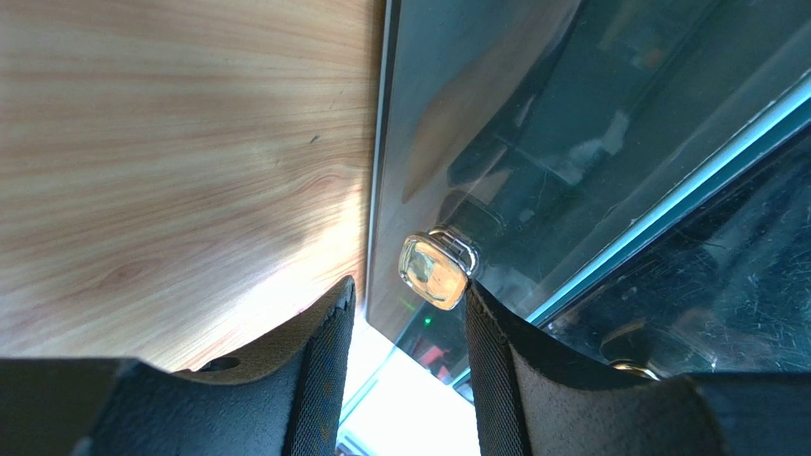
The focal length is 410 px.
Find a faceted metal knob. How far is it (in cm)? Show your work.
Position in the image: (438, 255)
Edge pixels: (404, 245), (467, 281)
Apparent span = √((467 − 404)² + (281 − 245)²) = 73 px
Actual span ≈ 2.6 cm
Distance = focal length × actual span ÷ apparent span = 410 × 2.6 ÷ 73 = 14.6 cm
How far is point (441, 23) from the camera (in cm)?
9.4
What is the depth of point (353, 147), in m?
0.137
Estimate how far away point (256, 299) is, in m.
0.144
